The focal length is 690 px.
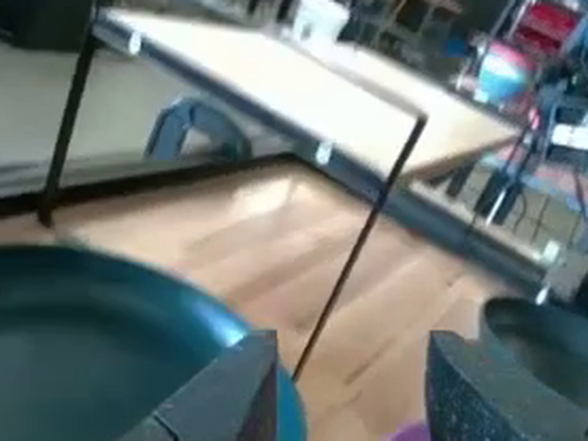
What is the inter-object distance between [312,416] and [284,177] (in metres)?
0.384

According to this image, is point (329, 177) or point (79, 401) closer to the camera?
point (79, 401)

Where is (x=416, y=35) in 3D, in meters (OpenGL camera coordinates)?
(0.900, 1.359, -5.107)

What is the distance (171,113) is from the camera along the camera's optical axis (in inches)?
27.56

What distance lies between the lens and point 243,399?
0.078 meters

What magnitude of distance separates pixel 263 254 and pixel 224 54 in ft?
0.597

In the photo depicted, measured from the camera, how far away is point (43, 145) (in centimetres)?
271.2

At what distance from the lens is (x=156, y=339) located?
0.378m

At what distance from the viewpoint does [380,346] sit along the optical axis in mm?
502

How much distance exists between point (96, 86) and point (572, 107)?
3366 mm

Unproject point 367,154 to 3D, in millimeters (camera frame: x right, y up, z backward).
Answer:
(37, 33, -354)

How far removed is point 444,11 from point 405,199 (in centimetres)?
460.1

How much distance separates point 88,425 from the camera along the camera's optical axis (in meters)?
0.318

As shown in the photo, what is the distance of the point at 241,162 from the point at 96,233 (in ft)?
0.813

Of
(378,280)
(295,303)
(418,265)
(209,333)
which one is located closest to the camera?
(209,333)

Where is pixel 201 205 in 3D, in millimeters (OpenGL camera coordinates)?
(-79, 12, -588)

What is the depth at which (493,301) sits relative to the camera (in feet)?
1.948

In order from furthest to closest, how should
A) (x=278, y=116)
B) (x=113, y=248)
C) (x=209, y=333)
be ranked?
(x=113, y=248) → (x=209, y=333) → (x=278, y=116)

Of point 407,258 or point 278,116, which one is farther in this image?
point 407,258

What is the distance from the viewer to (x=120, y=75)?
397.4 cm

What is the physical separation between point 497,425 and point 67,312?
325 millimetres

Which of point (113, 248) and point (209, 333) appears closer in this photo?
point (209, 333)

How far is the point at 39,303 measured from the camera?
0.360 metres
